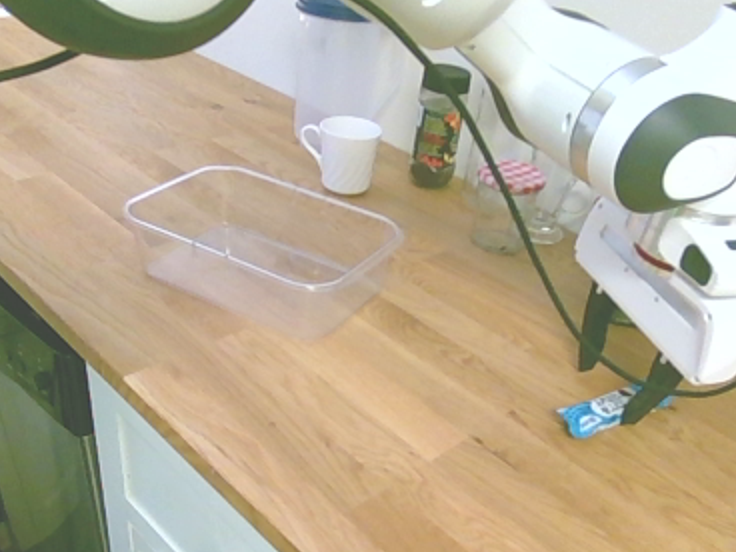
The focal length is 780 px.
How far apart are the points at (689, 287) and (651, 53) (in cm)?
17.4
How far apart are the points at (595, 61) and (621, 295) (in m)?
0.226
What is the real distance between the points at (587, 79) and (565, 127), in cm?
3.3
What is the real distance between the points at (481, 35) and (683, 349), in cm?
34.8
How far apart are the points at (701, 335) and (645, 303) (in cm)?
6.8
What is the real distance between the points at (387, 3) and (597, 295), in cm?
44.3
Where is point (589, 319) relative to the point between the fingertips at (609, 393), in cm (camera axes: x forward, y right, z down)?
0.0, -1.9, -7.1
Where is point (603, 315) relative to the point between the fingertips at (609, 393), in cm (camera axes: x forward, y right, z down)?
-1.6, -1.1, -7.3
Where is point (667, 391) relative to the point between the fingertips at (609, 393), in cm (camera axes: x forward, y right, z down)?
-7.4, 2.5, -0.3
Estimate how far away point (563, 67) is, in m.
0.535
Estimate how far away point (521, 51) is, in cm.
53.2
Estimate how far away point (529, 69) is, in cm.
54.7
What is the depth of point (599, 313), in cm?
72.9
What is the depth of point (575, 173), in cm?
55.2
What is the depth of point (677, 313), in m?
0.621
